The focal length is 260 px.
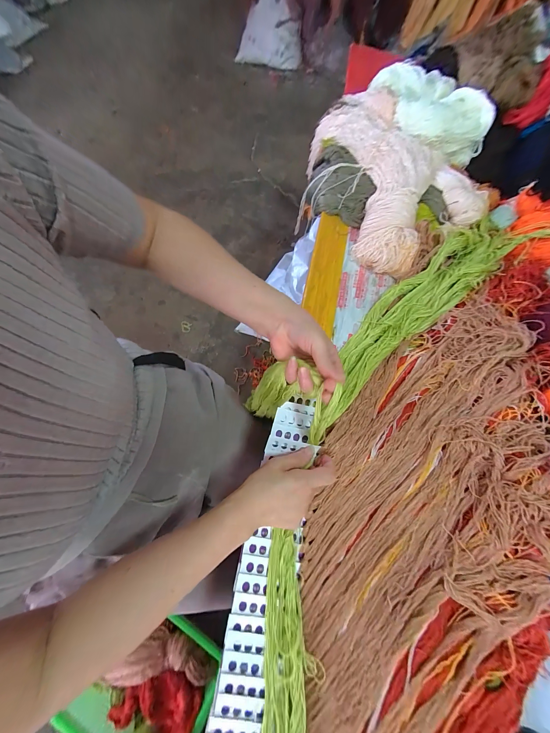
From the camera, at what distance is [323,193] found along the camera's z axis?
0.544 metres

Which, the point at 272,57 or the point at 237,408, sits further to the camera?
the point at 272,57

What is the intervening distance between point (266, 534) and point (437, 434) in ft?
0.919

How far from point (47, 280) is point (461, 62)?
97.8 cm

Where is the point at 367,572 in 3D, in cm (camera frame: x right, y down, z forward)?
(11.9, 26.5, 33.4)

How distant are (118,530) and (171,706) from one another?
75.4cm

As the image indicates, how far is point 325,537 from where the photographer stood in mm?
351

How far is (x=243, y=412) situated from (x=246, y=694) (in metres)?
0.361

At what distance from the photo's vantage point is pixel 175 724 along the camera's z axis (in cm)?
65.8

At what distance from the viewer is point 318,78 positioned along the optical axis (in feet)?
5.266

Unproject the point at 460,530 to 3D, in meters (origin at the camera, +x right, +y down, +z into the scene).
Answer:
(0.241, 0.214, 0.338)

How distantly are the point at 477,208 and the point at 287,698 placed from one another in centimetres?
77.4

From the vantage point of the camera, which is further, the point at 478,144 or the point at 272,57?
the point at 272,57

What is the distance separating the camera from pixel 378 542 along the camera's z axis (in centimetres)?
34.5

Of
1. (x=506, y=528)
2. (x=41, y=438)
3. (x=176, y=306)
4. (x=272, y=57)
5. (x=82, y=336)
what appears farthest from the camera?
(x=272, y=57)

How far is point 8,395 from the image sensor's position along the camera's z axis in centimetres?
17.3

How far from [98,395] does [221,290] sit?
19.1 cm

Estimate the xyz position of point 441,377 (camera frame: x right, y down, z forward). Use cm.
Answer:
(26.4, 1.8, 41.2)

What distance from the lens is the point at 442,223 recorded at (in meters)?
0.488

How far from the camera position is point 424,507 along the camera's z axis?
0.353 metres

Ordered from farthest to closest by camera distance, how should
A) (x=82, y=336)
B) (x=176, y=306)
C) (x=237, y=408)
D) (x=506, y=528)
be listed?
(x=176, y=306)
(x=237, y=408)
(x=506, y=528)
(x=82, y=336)

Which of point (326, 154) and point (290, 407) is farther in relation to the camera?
point (326, 154)

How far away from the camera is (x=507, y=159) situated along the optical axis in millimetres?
546
